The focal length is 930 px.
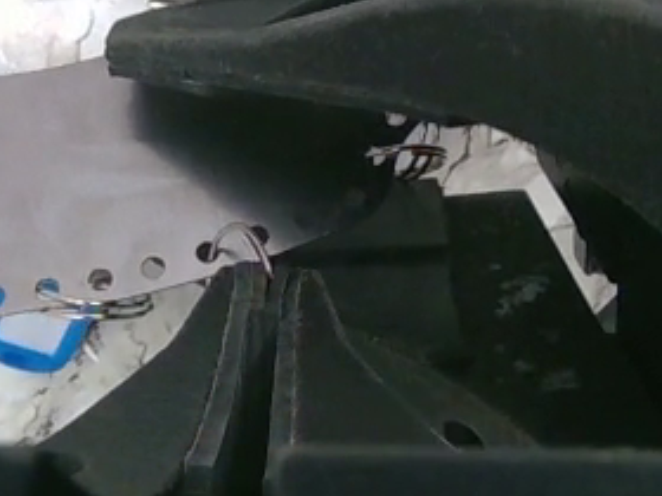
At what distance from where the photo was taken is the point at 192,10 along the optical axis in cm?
16.9

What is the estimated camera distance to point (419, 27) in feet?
0.379

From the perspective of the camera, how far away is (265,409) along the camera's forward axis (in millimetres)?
91

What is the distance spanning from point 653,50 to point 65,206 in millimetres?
122

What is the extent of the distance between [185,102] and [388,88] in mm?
65

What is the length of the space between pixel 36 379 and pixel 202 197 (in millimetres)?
84

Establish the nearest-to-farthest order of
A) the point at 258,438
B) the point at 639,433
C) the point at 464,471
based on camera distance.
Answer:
the point at 464,471 < the point at 258,438 < the point at 639,433

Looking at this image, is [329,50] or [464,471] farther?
[329,50]

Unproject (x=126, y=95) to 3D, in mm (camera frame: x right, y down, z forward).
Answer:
(-40, -30, 178)

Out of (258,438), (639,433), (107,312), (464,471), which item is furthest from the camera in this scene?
(107,312)

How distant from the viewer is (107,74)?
0.178m

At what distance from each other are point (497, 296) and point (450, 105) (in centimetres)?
4.5

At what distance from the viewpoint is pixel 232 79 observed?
147mm

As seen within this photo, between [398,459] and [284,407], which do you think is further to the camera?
[284,407]

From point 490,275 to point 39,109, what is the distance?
3.61 inches

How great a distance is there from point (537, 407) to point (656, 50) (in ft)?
0.203

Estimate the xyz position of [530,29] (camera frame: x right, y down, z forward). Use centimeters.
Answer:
(2.2, -2.4, 10.0)

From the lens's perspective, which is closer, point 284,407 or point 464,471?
point 464,471

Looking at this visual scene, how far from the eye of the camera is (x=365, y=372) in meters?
0.100

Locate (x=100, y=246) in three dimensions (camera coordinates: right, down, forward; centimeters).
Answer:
(-4.3, 0.0, 17.5)

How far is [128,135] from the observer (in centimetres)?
17.6

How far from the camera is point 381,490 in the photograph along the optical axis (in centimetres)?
3.3

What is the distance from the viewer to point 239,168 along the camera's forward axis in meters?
0.175
